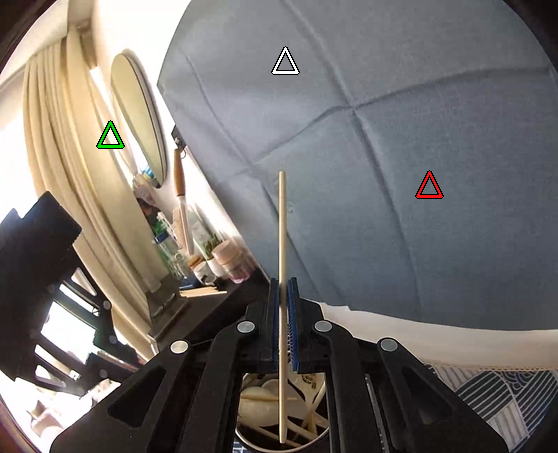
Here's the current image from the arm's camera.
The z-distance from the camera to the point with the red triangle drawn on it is 0.151 meters.
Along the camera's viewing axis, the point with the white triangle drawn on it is 0.169 meters out.
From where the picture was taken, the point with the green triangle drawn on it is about 0.785 meters away.
